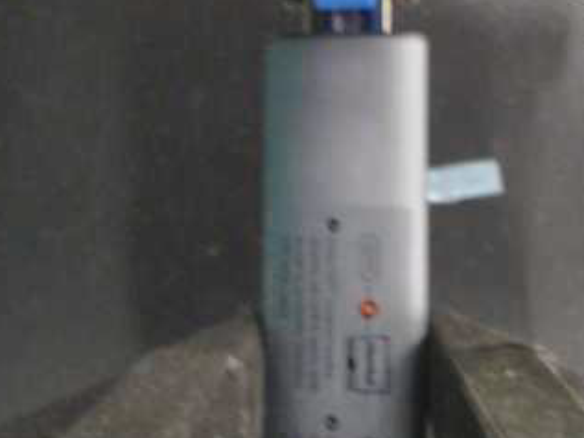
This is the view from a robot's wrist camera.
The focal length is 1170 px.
Operator: What distance is the surface at (181,276) from the camera at? No need to be exact.
Robot: 24 cm.
Operator: At which pixel can you see a hub, and how far away, in cm?
Robot: (345,269), 16 cm
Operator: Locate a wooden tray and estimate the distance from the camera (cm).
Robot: This image doesn't seem to have a wooden tray in it.
